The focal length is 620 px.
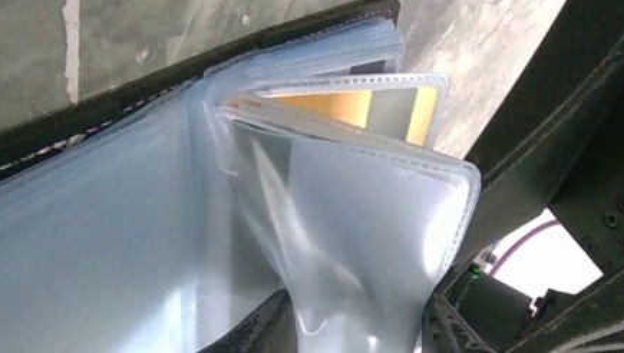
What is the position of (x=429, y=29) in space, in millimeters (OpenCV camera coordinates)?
(44, -54, 232)

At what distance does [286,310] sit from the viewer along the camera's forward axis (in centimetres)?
12.6

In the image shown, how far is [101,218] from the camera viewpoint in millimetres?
117

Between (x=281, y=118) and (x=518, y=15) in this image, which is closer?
(x=281, y=118)

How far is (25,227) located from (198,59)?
0.05 meters

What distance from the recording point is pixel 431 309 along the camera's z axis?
0.408 feet

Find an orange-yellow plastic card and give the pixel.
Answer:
(339,108)

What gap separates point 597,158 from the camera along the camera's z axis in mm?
173

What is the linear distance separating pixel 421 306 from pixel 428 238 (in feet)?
0.06

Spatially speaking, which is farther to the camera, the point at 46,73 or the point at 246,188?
the point at 246,188

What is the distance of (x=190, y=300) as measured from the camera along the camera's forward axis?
148 millimetres

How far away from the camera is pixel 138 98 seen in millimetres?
123

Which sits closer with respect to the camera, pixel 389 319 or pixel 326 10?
pixel 389 319

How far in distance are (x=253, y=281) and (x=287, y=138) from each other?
38 millimetres

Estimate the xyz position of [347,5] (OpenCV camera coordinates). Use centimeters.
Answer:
(1.0, -4.6, 17.3)

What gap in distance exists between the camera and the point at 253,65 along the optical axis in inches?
5.41

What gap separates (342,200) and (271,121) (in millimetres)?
21

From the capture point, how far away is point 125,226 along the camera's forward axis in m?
0.12
